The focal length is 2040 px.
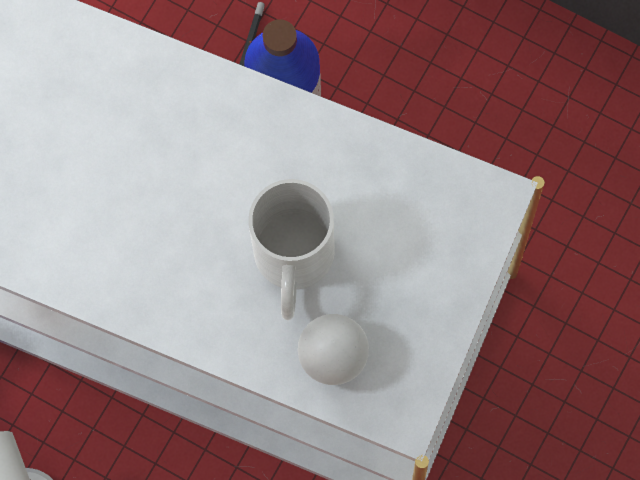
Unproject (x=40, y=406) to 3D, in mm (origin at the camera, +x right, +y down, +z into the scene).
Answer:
(-265, 158, 1932)

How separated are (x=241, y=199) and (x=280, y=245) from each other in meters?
0.052

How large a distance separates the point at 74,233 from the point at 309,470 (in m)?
0.369

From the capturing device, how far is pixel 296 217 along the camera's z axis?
1675 millimetres

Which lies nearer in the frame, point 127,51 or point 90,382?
point 127,51

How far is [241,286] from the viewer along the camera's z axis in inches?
65.51

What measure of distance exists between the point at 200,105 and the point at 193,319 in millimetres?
185

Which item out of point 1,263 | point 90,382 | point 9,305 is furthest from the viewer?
point 90,382

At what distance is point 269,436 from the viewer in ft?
6.258

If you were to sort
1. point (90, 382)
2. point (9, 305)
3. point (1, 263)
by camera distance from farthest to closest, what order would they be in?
point (90, 382) → point (9, 305) → point (1, 263)

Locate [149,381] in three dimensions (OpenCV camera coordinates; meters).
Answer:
(-0.161, 0.134, 1.924)

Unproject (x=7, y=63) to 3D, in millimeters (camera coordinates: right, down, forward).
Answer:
(-264, -149, 1721)

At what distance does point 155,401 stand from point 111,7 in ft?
1.343

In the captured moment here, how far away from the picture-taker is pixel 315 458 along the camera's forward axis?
74.84 inches

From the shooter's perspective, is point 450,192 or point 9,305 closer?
point 450,192

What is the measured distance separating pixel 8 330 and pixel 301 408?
41.8cm

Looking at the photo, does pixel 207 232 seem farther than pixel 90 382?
No

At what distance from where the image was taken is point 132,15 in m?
2.041

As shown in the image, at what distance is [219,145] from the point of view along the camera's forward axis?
169.8cm

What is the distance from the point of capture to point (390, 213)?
1679 millimetres

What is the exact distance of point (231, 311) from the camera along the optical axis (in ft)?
5.441

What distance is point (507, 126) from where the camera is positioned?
200.3cm

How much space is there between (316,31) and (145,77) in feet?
1.167
